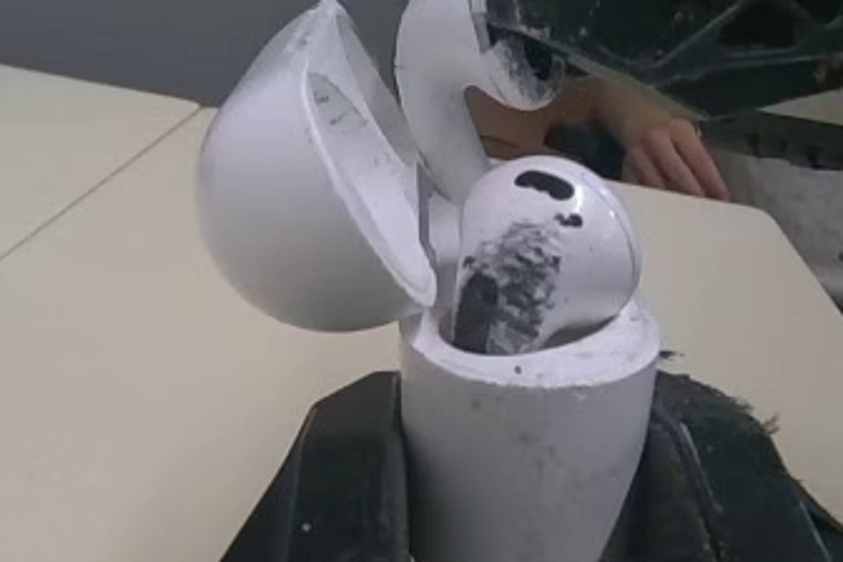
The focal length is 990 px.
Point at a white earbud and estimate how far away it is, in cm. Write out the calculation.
Location: (548, 259)
Opposite edges: (545, 159), (545, 344)
Size in the image = 344 - 159 = 185 px
Actual size ~ 1.5 cm
Depth = focal length * actual size / size in the image = 990 * 1.5 / 185 = 8.0 cm
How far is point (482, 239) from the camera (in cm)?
7.4
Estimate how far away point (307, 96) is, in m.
0.070
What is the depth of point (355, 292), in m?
0.073
